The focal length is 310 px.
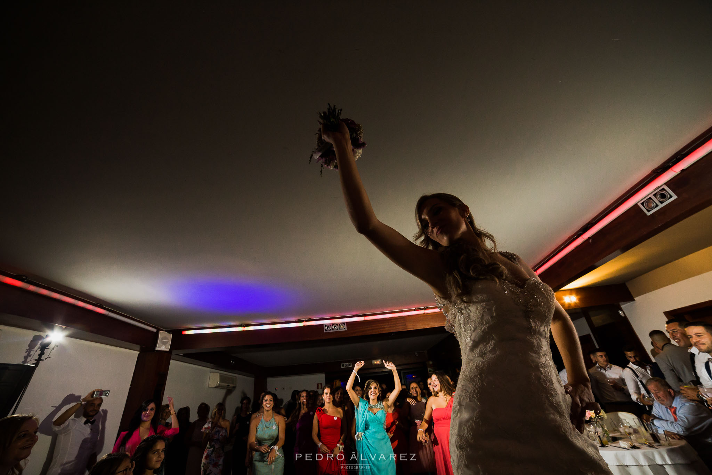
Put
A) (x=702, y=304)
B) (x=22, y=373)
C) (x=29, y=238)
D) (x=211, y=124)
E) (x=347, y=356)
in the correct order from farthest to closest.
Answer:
1. (x=347, y=356)
2. (x=702, y=304)
3. (x=22, y=373)
4. (x=29, y=238)
5. (x=211, y=124)

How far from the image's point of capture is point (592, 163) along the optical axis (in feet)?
9.08

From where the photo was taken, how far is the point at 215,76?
1.80 meters

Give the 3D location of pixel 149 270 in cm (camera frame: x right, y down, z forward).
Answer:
(-255, 40, 381)

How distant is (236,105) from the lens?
1977mm

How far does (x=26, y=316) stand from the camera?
147 inches

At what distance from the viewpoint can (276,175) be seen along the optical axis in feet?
8.36

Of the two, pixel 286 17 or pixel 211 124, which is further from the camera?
pixel 211 124

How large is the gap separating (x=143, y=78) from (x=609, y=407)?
7543mm

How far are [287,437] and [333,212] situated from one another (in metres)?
4.82

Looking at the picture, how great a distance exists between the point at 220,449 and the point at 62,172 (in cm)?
534

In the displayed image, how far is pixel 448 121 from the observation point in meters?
2.21

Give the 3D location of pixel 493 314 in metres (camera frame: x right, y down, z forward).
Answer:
(0.38, 0.21, 0.85)

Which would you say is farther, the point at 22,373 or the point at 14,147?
the point at 22,373

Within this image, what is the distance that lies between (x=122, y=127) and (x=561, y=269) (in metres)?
5.19

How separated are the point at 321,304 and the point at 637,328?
5660mm

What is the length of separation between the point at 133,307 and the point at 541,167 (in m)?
5.91

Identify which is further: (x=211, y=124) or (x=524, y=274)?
(x=211, y=124)

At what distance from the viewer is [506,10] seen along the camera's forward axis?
5.30 feet

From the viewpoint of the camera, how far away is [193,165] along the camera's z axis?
93.2 inches

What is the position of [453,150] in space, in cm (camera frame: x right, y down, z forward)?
(79, -69, 247)

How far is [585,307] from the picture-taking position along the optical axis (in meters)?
5.70

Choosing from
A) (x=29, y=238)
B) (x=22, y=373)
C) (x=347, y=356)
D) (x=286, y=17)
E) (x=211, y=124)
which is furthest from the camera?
(x=347, y=356)
